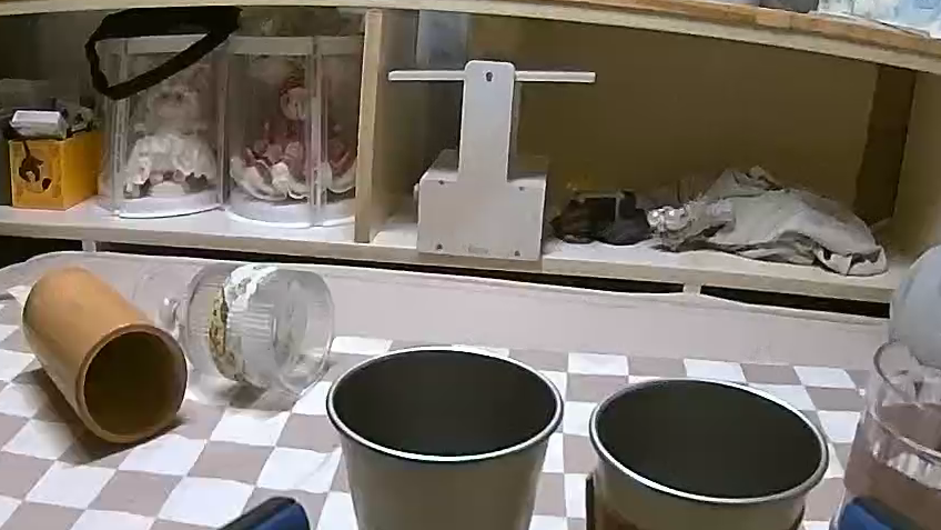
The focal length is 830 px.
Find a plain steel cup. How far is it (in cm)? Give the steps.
Pixel: (442, 432)
Edge pixels: (346, 475), (529, 522)
Span in the image = sqrt((529 - 346)^2 + (522 - 475)^2) = 189 px
Actual span ≈ 6.6 cm
Distance = focal length * actual span / span in the image = 830 * 6.6 / 189 = 29.0 cm
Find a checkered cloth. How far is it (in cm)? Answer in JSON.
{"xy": [4, 478], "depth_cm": 35.1}
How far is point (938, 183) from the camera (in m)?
0.977
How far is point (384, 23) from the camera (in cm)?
78.3
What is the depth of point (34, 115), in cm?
82.9
